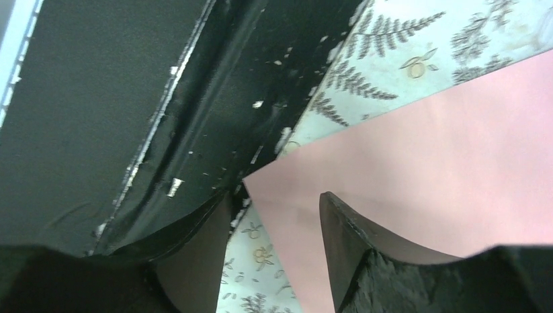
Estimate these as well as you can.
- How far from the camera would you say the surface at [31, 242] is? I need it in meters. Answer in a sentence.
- The surface at [31, 242] appears at a camera distance of 0.148 m.
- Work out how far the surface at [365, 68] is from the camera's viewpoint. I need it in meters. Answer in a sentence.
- The camera sees the surface at [365, 68] at a depth of 0.142 m.
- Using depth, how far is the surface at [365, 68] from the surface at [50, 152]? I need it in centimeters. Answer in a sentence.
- The Euclidean distance from the surface at [365, 68] to the surface at [50, 152] measures 15.5 cm.
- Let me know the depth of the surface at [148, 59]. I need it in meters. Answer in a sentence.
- Relative to the camera, the surface at [148, 59] sits at a depth of 0.129 m.
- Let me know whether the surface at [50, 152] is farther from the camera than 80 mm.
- Yep.
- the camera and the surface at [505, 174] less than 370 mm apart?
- Yep.
